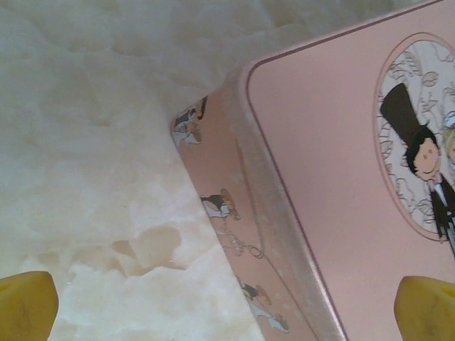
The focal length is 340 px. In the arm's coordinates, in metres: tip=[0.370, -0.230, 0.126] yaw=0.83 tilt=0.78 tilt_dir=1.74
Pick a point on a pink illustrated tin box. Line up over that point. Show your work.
Pink illustrated tin box: at (345, 157)
Where the gripper would land: (122, 252)
Error right in the image: about 0.076 m
Error up in the image: about 0.048 m
Image right, in the arm's axes = (cos(yaw), sin(yaw)) = (cos(0.83), sin(0.83)) = (0.675, 0.738)
Image up, in the arm's axes = (-sin(yaw), cos(yaw)) = (-0.738, 0.675)
Move = error right * image right + error up * image up = 0.076 * (0.675, 0.738) + 0.048 * (-0.738, 0.675) = (0.016, 0.088) m
Goal = tip + move = (0.370, -0.230) + (0.016, 0.088) = (0.386, -0.142) m
Length of the move = sqrt(0.016^2 + 0.088^2) = 0.089 m
Lined up already (within 0.02 m)? 0.089 >= 0.02, so no
